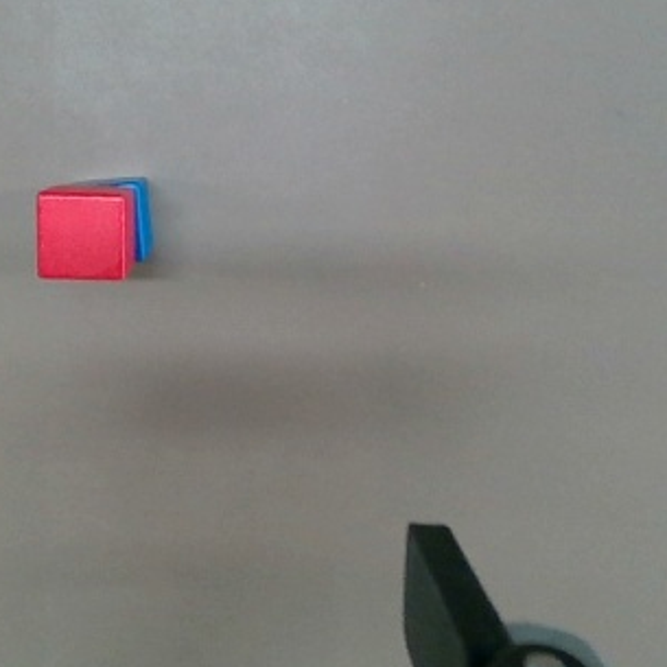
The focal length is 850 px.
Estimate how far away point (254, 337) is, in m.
0.575
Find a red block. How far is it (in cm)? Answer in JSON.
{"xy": [86, 224], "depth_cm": 46.6}
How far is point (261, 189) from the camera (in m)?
0.561
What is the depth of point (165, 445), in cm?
58.6
